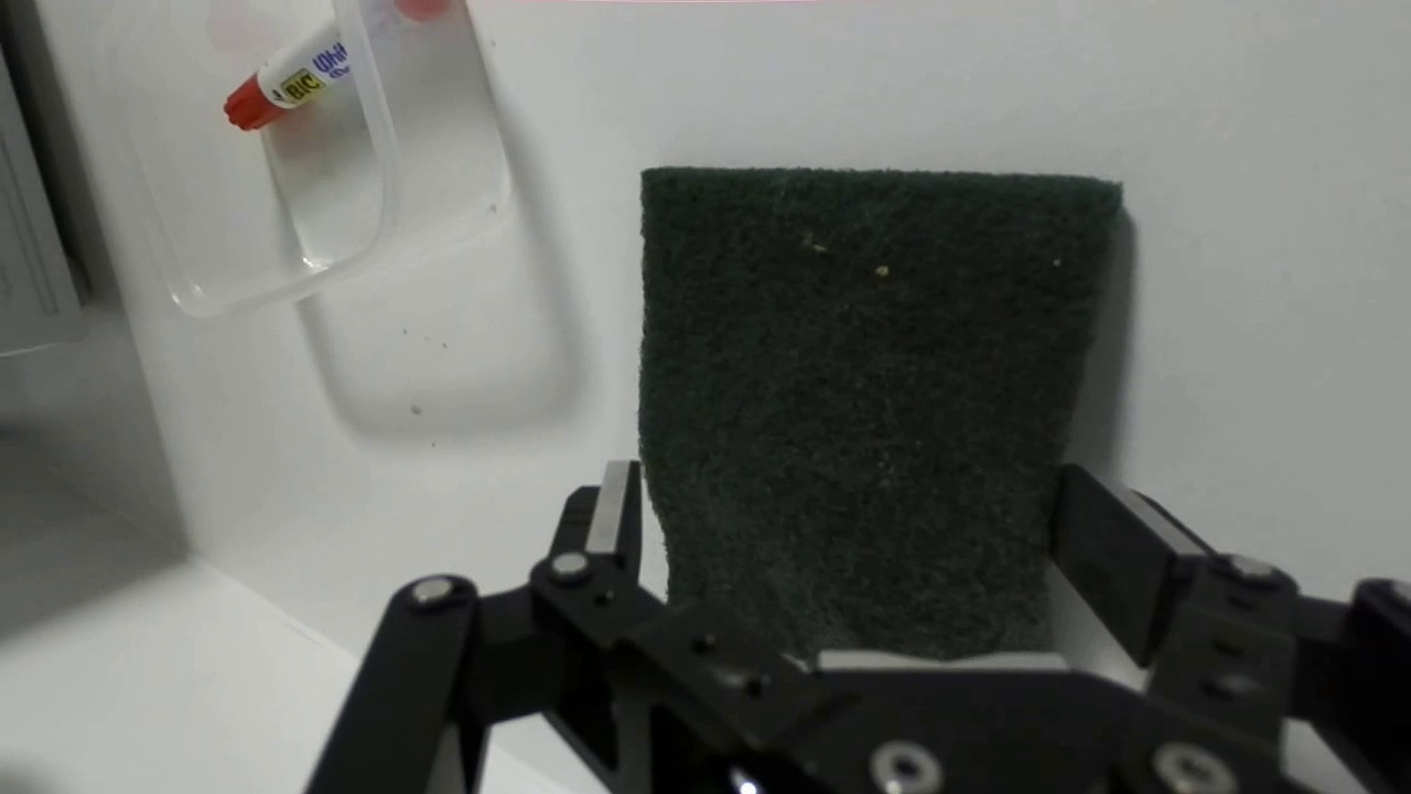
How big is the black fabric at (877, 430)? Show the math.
True size ≈ 12.3 cm
Edge pixels: (873, 647), (882, 172)
Apparent size = √((882 − 873)² + (647 − 172)²) = 475 px
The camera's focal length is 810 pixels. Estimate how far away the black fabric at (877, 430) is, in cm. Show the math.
Distance = focal length × true size ÷ apparent size = 810 × 12.3 ÷ 475 = 21.0 cm
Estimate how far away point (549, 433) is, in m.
0.297
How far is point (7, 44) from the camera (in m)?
0.474
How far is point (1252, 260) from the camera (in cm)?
16.0
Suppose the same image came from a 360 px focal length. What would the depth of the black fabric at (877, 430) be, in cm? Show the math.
Distance = focal length × true size ÷ apparent size = 360 × 12.3 ÷ 475 = 9.3 cm
